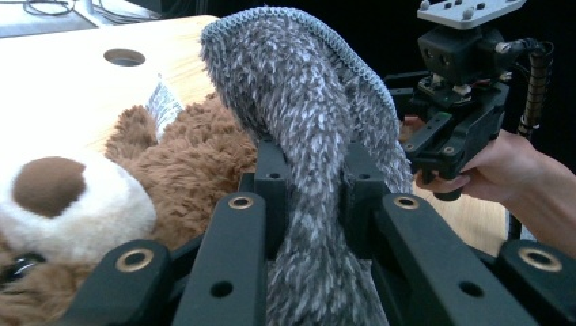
**Question:** Work out how far the spot at pixel x=271, y=162 is from the camera's viewpoint. Report lengths in centimetres.
**Answer:** Roughly 8.9 centimetres

**Question:** Determine the distance from the spot at pixel x=209, y=234 to the spot at pixel x=29, y=76. Report lengths in centimetres.
**Answer:** Roughly 37.3 centimetres

**Question:** Which lies at the greater depth: the spot at pixel x=211, y=42 or the spot at pixel x=120, y=90?
**Answer:** The spot at pixel x=120, y=90

**Question:** Who's farther from the camera here, the spot at pixel x=224, y=75 or the spot at pixel x=29, y=76?
**Answer:** The spot at pixel x=29, y=76

**Question:** Tell me the distance from the camera to the spot at pixel x=209, y=234. Report lengths in centimetres.
**Answer:** Roughly 6.4 centimetres

**Question:** Give me the depth of the spot at pixel x=499, y=262. Report lengths in centimetres.
**Answer:** Roughly 6.1 centimetres

